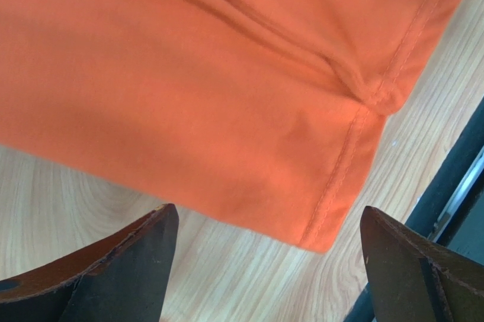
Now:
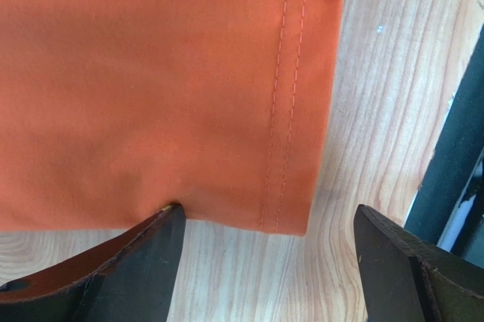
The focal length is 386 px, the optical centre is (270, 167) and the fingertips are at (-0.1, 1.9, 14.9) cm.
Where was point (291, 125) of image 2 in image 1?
[344, 177]
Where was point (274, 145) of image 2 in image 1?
[330, 187]
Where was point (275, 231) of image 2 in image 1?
[305, 247]
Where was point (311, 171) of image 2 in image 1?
[345, 209]
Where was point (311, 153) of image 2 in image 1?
[350, 197]
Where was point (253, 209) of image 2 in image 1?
[301, 228]
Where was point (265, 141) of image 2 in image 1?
[325, 183]
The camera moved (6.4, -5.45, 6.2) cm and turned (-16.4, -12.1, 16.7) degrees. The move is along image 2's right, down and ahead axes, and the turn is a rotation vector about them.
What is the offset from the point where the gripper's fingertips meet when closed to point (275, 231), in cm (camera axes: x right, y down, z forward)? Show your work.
In image 1: (305, 247)
Lens distortion: small
Corrected for the turn = (305, 247) rotated by (16.4, 12.1, -16.7) degrees = (395, 111)
Disparity in x = 395 - 275 = 120 px
Pixels from centre = 395 - 270 = 125 px
Depth = (focal length * move right - pixels from centre * move ahead) / disparity = (386 * 6.4 - 125 * 6.2) / 120 = (2470.4 - 775) / 120 = 1695.4 / 120 = 14.1 cm
Right of the camera = (x - centre x) * depth / focal length = (275 - 270) * 14.1 / 386 = 0.2 cm
Down from the camera = (y - centre y) * depth / focal length = (231 - 167) * 14.1 / 386 = 2.3 cm
From the fingertips = (right, down, depth) - fingertips = (0.2, 2.3, 14.1) - (-0.1, 1.9, 14.9) = (0.3, 0.4, -0.8) cm
Between the fingers? yes
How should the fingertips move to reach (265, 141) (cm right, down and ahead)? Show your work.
In image 1: (325, 183)
Lens distortion: small
Corrected for the turn = (325, 183) rotated by (16.4, 12.1, -16.7) degrees = (401, 38)
Disparity in x = 401 - 265 = 136 px
Pixels from centre = 401 - 270 = 131 px
Depth = (focal length * move right - pixels from centre * move ahead) / disparity = (386 * 6.4 - 131 * 6.2) / 136 = (2470.4 - 812.2) / 136 = 1658.2 / 136 = 12.2 cm
Right of the camera = (x - centre x) * depth / focal length = (265 - 270) * 12.2 / 386 = -0.2 cm
Down from the camera = (y - centre y) * depth / focal length = (141 - 167) * 12.2 / 386 = -0.8 cm
From the fingertips = (right, down, depth) - fingertips = (-0.2, -0.8, 12.2) - (-0.1, 1.9, 14.9) = (-0.1, -2.7, -2.7) cm
Between the fingers? no
